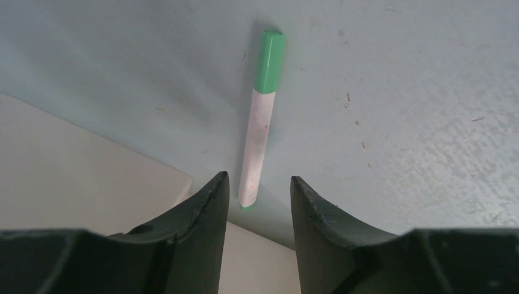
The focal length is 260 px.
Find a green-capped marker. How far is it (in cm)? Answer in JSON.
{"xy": [273, 38], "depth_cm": 12.6}
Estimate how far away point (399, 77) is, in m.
0.131
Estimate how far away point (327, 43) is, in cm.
13.0
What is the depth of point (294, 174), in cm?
17.7
